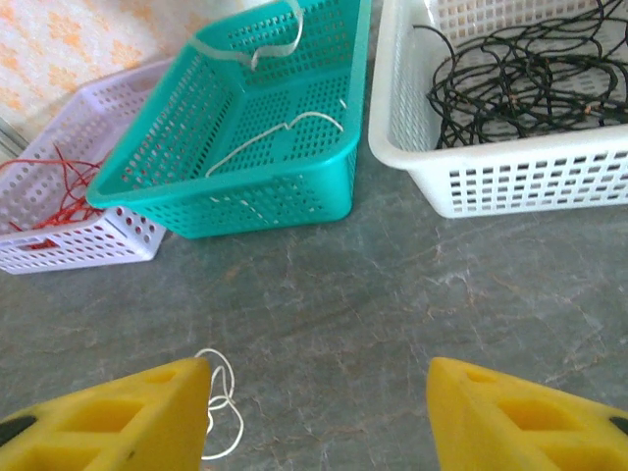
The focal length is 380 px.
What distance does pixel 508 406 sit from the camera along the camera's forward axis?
70 millimetres

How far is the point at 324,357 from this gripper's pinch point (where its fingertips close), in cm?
20.6

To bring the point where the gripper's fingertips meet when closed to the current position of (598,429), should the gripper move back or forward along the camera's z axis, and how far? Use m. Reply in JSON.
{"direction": "back", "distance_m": 0.033}

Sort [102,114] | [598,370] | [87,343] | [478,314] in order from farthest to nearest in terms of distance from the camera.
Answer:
[102,114], [87,343], [478,314], [598,370]

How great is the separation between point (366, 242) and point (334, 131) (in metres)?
0.17

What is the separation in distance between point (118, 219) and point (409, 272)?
0.931 ft

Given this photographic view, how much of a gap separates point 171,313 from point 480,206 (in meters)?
0.29

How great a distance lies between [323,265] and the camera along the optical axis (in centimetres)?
34.5

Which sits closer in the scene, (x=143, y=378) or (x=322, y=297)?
(x=143, y=378)

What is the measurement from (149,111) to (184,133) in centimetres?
5.0

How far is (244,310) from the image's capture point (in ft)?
1.12

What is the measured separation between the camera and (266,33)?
0.53 m

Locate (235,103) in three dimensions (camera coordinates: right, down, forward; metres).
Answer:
(-0.123, -0.191, 0.569)

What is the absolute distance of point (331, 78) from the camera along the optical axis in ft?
1.76

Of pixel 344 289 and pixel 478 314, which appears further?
pixel 344 289

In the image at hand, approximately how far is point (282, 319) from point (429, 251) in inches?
5.33

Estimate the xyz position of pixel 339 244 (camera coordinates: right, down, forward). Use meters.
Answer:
(0.019, 0.011, 0.353)

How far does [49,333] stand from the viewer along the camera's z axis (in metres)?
0.41

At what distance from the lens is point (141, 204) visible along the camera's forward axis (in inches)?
12.55

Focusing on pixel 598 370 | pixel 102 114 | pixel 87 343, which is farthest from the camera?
pixel 102 114

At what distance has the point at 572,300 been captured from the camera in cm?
25.6

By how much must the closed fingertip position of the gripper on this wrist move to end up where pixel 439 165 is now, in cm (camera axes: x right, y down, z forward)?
(7.4, -7.6, 14.1)

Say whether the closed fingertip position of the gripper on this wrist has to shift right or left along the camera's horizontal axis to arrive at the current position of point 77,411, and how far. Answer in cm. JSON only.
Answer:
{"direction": "left", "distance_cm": 4.3}

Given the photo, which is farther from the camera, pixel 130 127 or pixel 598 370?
pixel 130 127

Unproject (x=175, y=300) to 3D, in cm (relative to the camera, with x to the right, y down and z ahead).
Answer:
(-14.1, 6.8, 37.9)

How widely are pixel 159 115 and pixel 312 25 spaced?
23.8cm

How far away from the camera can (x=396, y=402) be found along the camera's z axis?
0.833 ft
